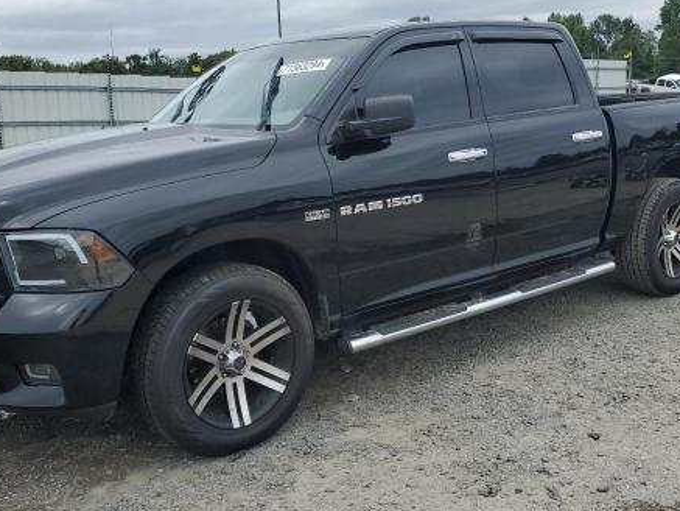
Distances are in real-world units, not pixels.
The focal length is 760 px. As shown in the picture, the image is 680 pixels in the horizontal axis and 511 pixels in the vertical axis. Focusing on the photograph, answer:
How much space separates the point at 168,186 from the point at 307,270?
0.79 m

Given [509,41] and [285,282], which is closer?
[285,282]

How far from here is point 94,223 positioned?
291cm

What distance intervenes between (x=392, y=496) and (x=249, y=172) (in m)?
1.46

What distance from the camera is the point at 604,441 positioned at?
3410 mm

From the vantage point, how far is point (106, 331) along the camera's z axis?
295 centimetres

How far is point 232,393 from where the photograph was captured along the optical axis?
333 cm

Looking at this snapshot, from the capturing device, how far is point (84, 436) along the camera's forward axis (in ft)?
11.8

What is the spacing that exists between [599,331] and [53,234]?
3.44 metres

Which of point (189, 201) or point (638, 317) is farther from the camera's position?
point (638, 317)

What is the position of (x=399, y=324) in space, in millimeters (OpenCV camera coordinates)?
(295, 346, 3842)

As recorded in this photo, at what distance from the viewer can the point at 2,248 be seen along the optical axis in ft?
9.59

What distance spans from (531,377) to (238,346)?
171 cm

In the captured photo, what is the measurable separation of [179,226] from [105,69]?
5526cm

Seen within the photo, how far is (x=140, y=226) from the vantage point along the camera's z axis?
118 inches

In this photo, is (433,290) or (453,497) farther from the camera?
(433,290)

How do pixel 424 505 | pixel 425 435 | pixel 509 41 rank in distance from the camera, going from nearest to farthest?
pixel 424 505
pixel 425 435
pixel 509 41

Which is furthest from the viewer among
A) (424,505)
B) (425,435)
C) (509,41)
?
(509,41)

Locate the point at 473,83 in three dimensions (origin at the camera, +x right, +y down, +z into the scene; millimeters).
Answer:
(756, -975, 4280)

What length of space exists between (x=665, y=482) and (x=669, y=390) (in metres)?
0.96

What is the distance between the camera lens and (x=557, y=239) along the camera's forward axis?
4.64 metres

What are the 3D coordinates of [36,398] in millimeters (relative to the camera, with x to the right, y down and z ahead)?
(-1210, 567, 2989)

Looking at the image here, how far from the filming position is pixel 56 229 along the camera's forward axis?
2882mm
